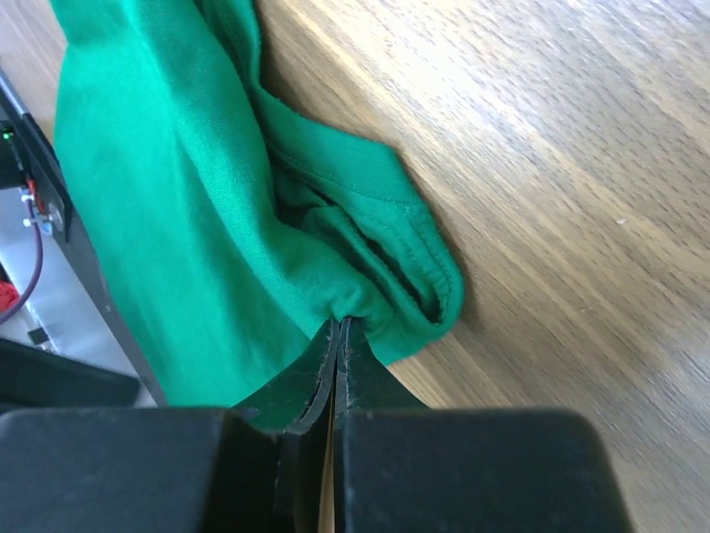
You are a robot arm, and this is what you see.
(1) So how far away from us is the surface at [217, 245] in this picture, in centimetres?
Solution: 18.6 cm
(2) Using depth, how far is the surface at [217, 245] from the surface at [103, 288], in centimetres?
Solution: 31.5 cm
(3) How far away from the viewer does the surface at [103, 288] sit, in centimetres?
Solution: 43.3 cm
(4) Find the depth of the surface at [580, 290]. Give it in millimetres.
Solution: 121 mm
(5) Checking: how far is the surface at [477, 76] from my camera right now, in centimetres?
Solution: 11.9 cm
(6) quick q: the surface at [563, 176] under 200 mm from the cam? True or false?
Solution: true
